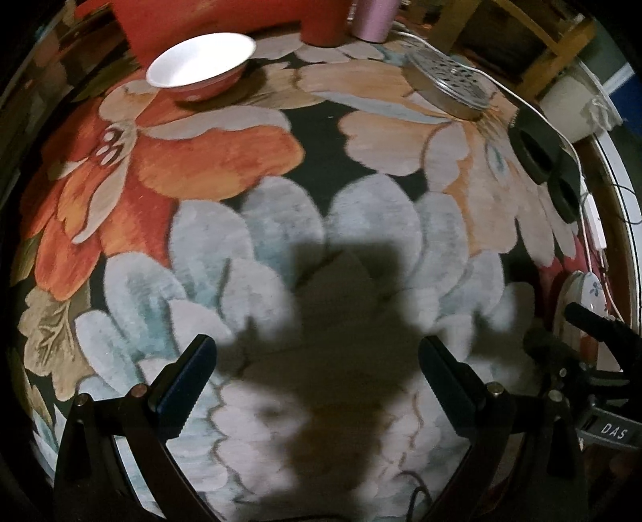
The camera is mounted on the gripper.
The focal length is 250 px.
From the camera's point of view, which is nearer: the spot at pixel (x=405, y=332) or the spot at pixel (x=450, y=146)? -> the spot at pixel (x=405, y=332)
Check which of the spot at pixel (x=313, y=282) and the spot at pixel (x=512, y=308) is farther from the camera. -> the spot at pixel (x=512, y=308)
What's the camera depth reading for the spot at pixel (x=359, y=331)? No need to be exact. Say it as you would aloud. -> seven inches
please estimate depth for the spot at pixel (x=501, y=361)
No need to be exact. Say it as you would aloud. -> seven inches
